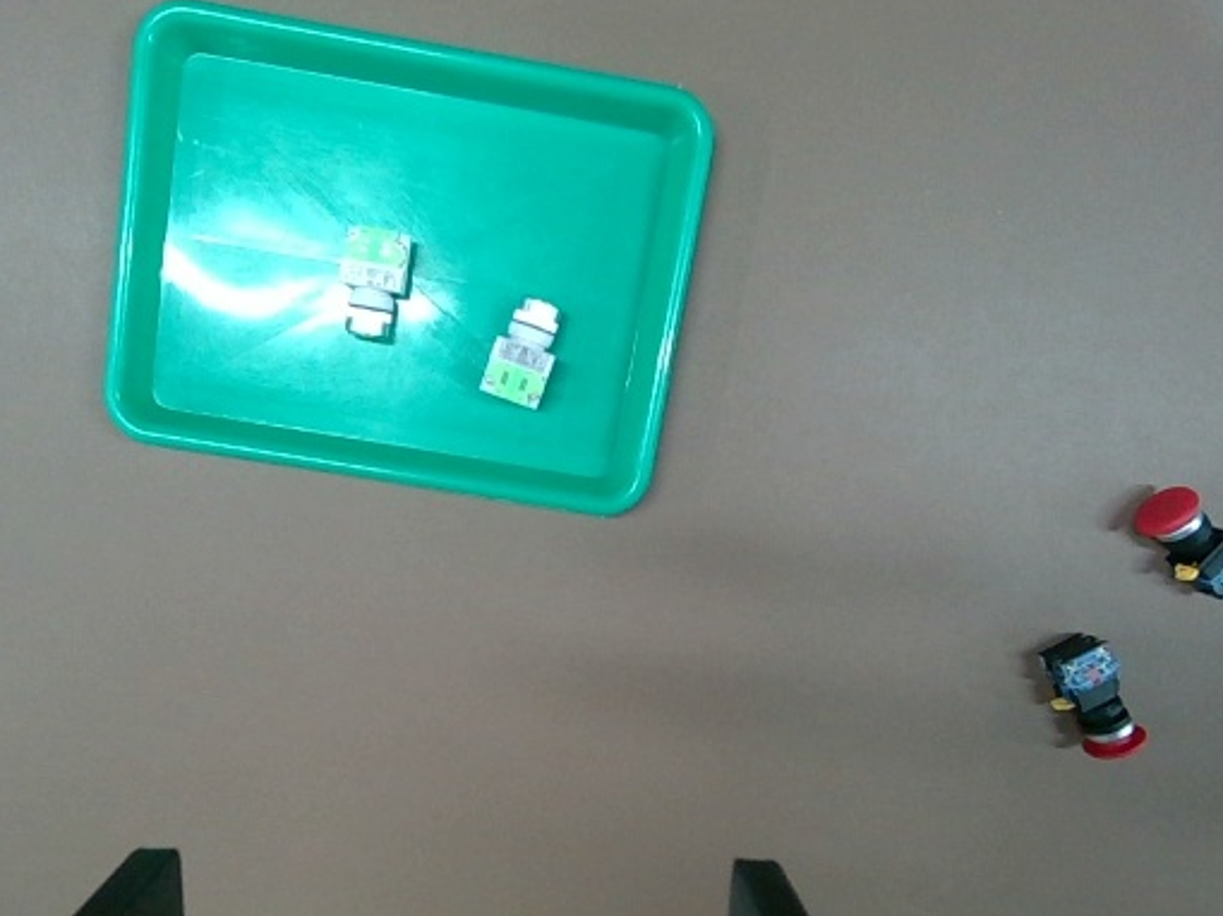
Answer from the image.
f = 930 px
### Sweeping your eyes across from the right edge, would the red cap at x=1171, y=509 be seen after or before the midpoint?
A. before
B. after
A

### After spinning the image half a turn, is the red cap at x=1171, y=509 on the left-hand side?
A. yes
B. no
A

